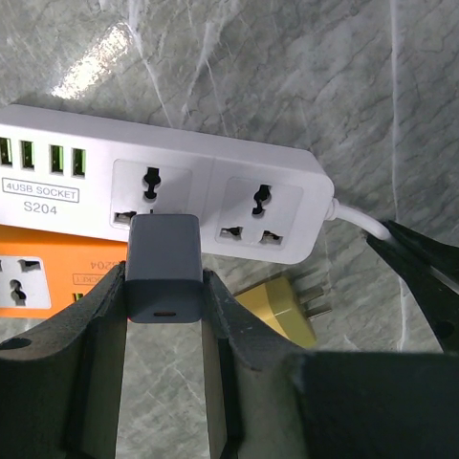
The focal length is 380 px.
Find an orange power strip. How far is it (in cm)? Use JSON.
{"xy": [23, 277], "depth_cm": 19.0}
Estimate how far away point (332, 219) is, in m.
0.189
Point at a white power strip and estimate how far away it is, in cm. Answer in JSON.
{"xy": [194, 158], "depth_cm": 15.7}
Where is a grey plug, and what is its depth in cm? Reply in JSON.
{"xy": [163, 269], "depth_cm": 13.2}
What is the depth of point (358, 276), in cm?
22.5
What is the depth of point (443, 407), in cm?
3.0
